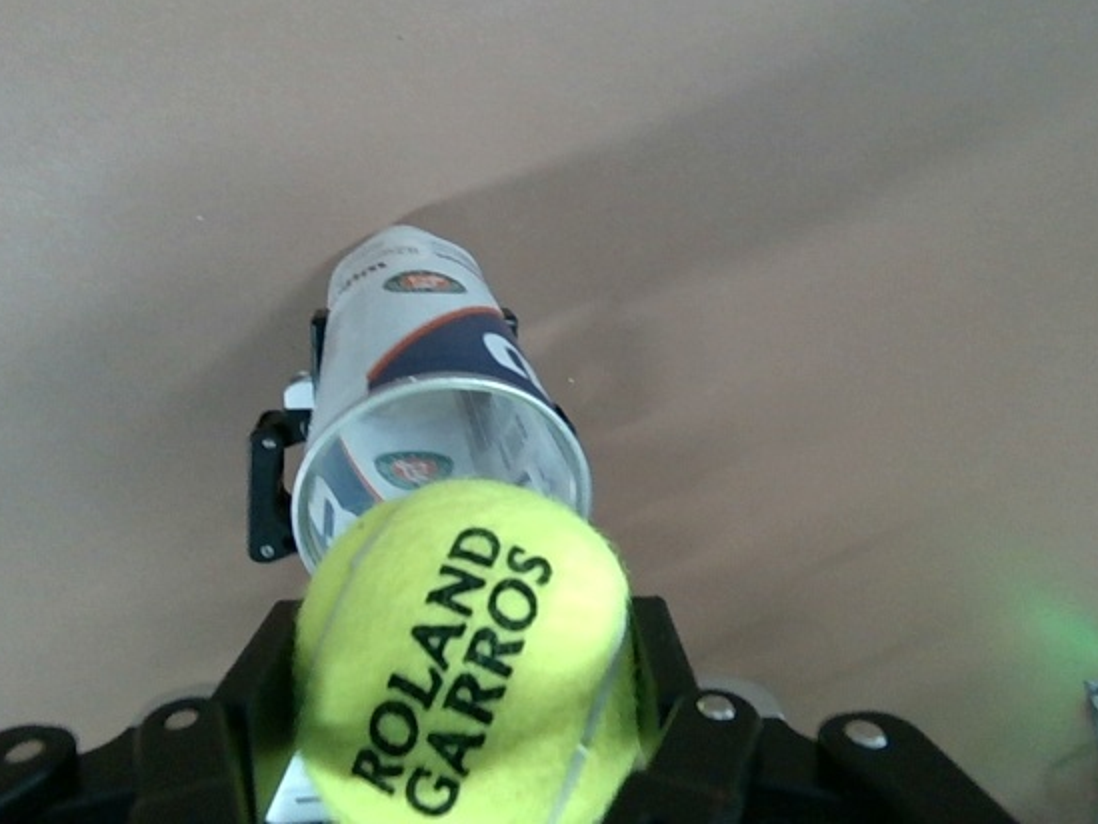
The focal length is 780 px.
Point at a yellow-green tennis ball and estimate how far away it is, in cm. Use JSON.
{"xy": [469, 683], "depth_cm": 11.6}
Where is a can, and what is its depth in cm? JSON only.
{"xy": [429, 389], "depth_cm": 18.9}
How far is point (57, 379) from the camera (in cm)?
37.6
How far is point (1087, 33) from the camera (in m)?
0.37
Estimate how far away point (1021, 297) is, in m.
0.42
